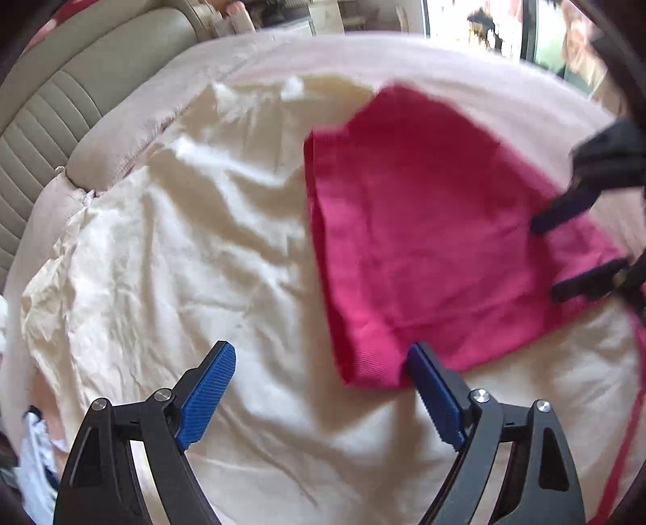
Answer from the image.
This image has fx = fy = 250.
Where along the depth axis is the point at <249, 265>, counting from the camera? 181 millimetres.
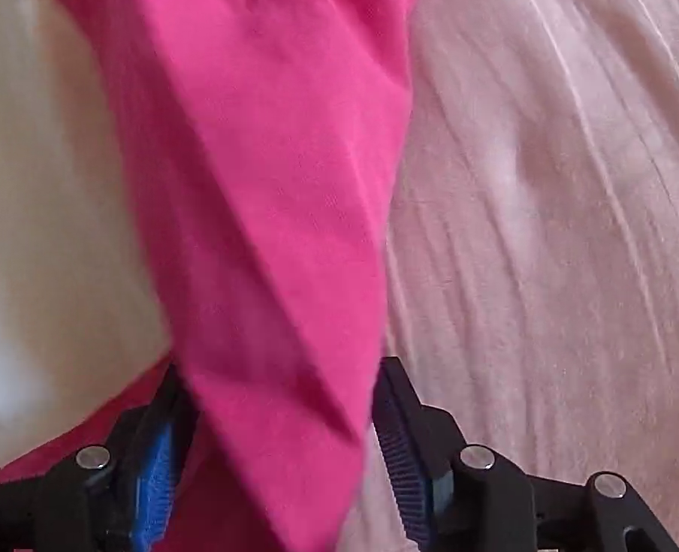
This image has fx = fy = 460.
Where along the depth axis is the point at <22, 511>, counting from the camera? 58 millimetres.
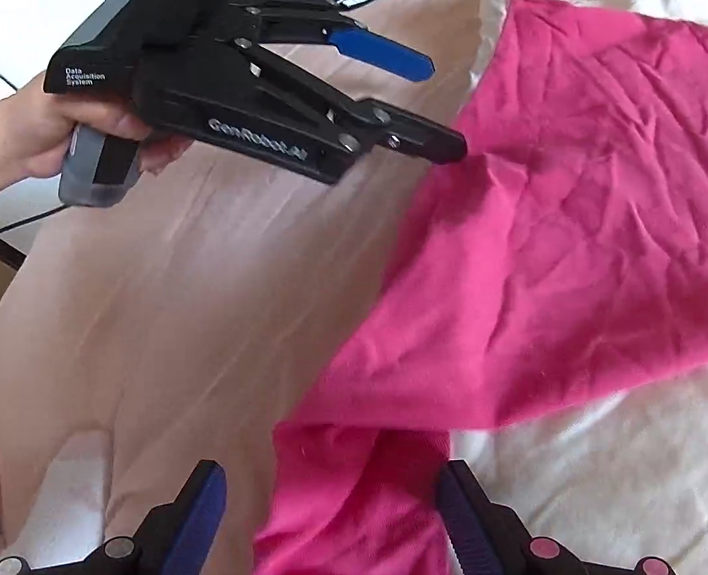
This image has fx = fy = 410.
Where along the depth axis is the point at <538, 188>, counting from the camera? 163 millimetres.
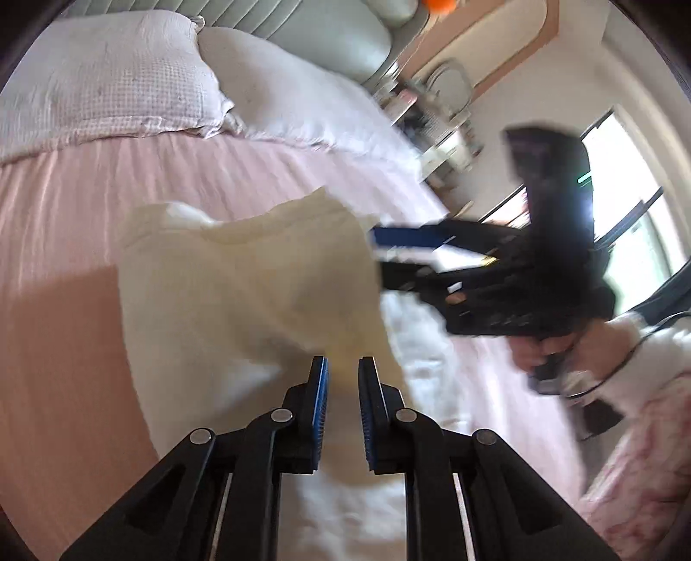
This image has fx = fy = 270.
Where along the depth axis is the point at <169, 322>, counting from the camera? 126 millimetres.
